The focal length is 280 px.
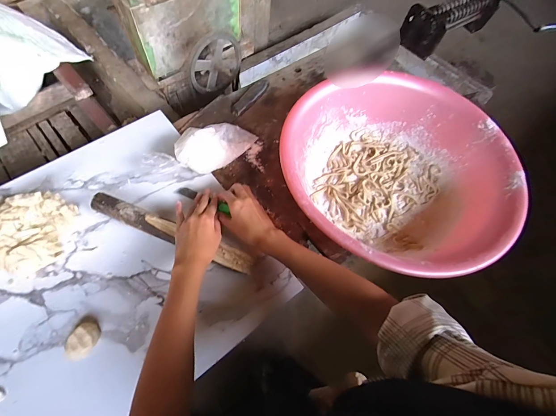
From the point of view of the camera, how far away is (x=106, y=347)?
0.424m

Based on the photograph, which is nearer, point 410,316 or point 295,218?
point 410,316

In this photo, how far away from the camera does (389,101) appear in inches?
24.05

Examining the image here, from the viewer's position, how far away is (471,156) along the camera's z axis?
0.553m

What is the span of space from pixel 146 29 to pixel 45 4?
686 mm

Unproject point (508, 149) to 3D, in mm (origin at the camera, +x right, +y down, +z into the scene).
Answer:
(411, -105, 502)

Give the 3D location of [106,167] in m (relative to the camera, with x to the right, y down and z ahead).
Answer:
(-0.342, -0.080, 0.561)

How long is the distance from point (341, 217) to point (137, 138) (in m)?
0.451

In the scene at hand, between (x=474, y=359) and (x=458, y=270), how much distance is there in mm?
184

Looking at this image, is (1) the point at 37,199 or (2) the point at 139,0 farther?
(2) the point at 139,0

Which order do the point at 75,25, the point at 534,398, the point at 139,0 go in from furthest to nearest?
the point at 75,25
the point at 139,0
the point at 534,398

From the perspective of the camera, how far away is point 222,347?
1.431ft

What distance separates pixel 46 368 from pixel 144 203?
0.283 metres

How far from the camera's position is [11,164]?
979mm

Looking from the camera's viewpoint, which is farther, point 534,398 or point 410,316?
point 410,316

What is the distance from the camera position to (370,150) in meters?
0.617

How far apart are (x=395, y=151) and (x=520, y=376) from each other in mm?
493

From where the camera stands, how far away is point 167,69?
90.1cm

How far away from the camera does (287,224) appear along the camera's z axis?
547 millimetres

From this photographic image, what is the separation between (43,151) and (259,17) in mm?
1436

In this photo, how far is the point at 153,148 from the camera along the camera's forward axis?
1.925 feet

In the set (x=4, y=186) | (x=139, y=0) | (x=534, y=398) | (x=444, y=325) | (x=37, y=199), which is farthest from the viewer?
(x=139, y=0)

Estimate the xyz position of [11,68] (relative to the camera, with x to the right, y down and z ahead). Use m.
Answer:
(-0.750, -0.392, 0.793)
